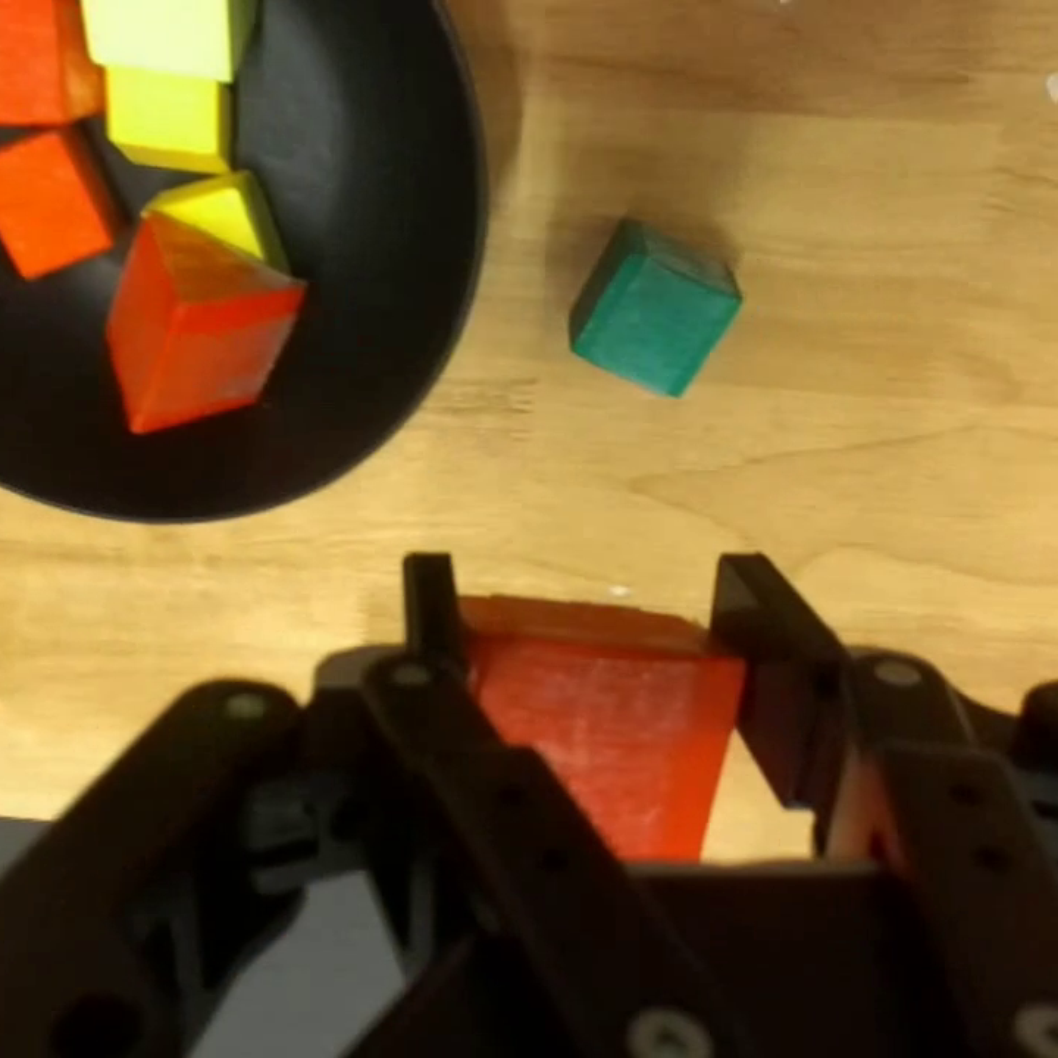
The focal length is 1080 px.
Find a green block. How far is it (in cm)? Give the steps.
Location: (656, 310)
Edge pixels: (621, 376), (685, 251)
Apparent size = √((685 − 621)² + (376 − 251)²) = 140 px
True size ≈ 3.6 cm
Depth = focal length × true size / apparent size = 1080 × 3.6 / 140 = 27.8 cm
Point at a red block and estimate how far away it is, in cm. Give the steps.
Location: (204, 310)
Edge pixels: (150, 430), (229, 247)
Apparent size = √((229 − 150)² + (430 − 247)²) = 199 px
True size ≈ 5.1 cm
Depth = focal length × true size / apparent size = 1080 × 5.1 / 199 = 27.7 cm
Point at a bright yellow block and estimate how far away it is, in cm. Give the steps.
Location: (218, 203)
Edge pixels: (216, 239), (245, 171)
Apparent size = √((245 − 216)² + (239 − 171)²) = 74 px
True size ≈ 1.9 cm
Depth = focal length × true size / apparent size = 1080 × 1.9 / 74 = 27.7 cm
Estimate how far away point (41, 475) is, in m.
0.287
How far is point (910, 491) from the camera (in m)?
0.333
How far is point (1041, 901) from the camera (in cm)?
8.1
